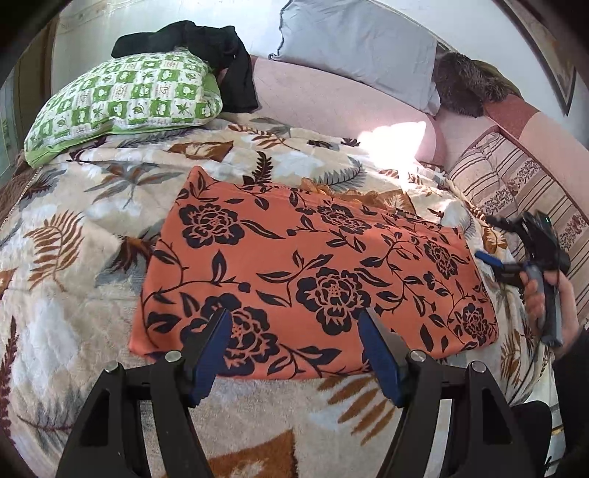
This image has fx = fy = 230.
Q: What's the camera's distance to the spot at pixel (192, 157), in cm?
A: 33.0 centimetres.
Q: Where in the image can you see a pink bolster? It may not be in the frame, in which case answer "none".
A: (331, 107)
